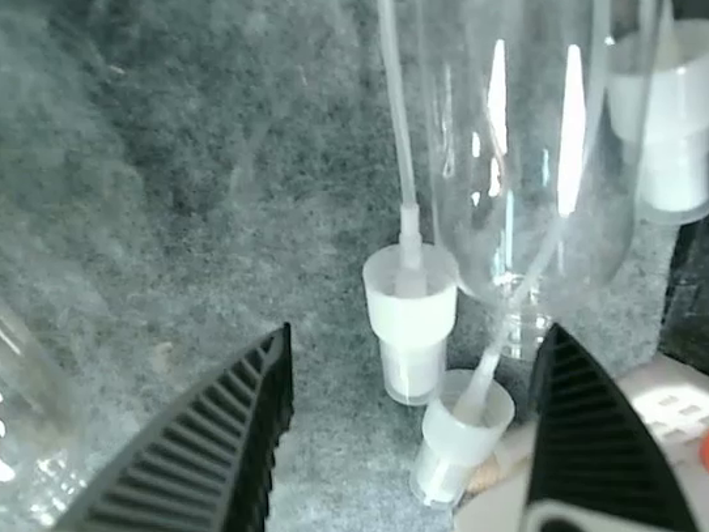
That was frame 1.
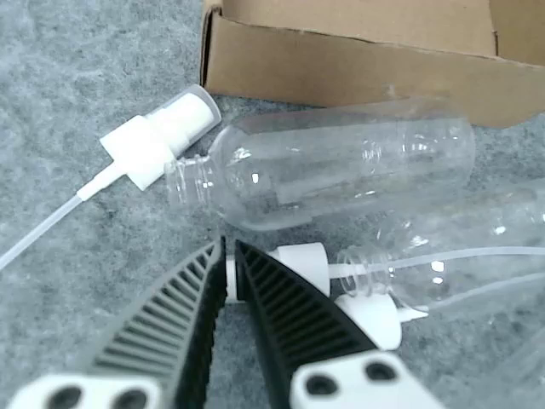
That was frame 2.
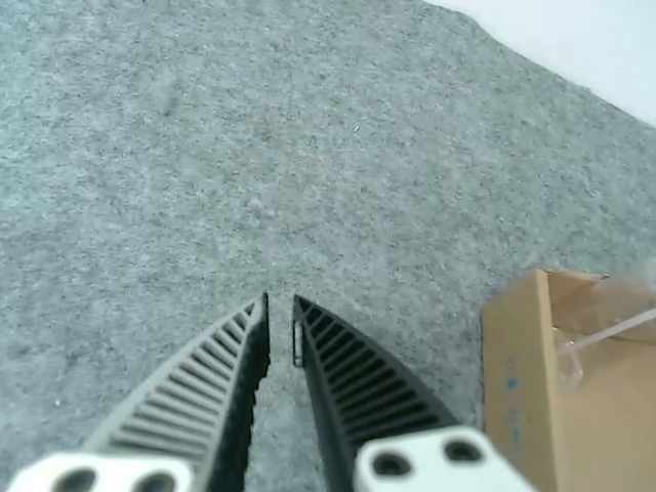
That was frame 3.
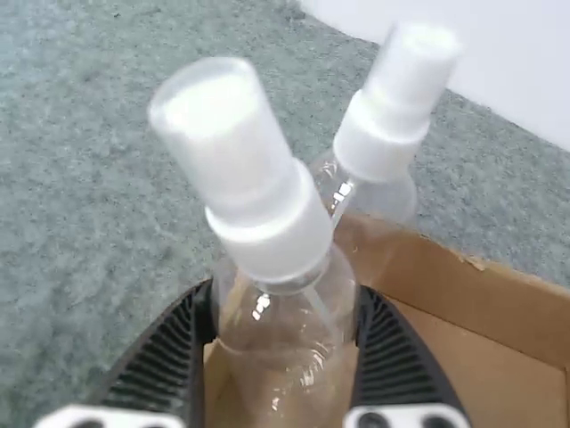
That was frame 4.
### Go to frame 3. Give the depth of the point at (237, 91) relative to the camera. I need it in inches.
10 inches

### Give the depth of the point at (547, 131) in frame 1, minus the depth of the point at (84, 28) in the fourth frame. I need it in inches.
-8 inches

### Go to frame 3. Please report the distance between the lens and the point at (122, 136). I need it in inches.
9 inches

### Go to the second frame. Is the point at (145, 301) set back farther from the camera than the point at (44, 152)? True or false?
false

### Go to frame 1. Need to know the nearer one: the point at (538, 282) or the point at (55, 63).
the point at (55, 63)

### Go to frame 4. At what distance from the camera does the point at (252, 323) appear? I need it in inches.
4 inches

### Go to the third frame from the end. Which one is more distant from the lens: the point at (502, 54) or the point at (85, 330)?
the point at (502, 54)

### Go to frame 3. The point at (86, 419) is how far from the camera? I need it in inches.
8 inches

